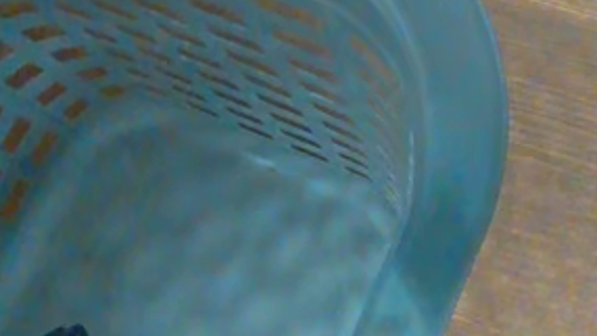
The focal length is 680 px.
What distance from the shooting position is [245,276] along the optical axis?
1.348 feet

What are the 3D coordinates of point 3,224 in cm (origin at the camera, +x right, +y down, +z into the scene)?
(-16.7, 3.1, 43.5)

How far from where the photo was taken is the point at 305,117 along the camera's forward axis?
12.67 inches

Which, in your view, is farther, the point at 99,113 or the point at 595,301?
the point at 99,113

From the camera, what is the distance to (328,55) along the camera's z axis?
0.222m

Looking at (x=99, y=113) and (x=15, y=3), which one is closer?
(x=15, y=3)

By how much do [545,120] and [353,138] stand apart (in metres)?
0.168

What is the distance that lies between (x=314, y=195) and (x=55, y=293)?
0.539 feet

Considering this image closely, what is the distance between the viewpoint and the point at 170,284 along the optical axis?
16.63 inches

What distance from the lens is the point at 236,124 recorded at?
41.6cm

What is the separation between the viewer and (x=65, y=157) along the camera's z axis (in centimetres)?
45.1

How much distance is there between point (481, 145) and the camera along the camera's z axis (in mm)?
143

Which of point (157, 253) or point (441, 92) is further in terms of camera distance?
point (157, 253)

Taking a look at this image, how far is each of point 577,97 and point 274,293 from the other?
0.739ft

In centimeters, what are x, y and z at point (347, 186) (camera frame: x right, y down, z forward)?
(3.0, 1.1, 40.3)

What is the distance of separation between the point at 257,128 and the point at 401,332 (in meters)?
0.268

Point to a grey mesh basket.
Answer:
[456,99]

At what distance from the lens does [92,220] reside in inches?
17.55
